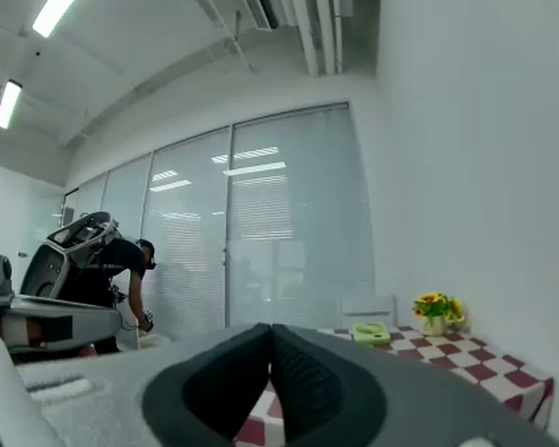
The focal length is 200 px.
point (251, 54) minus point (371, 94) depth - 0.48 meters.
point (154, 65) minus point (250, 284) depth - 0.36 meters.
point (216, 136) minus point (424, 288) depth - 0.90 meters.
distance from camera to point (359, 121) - 1.42 meters.
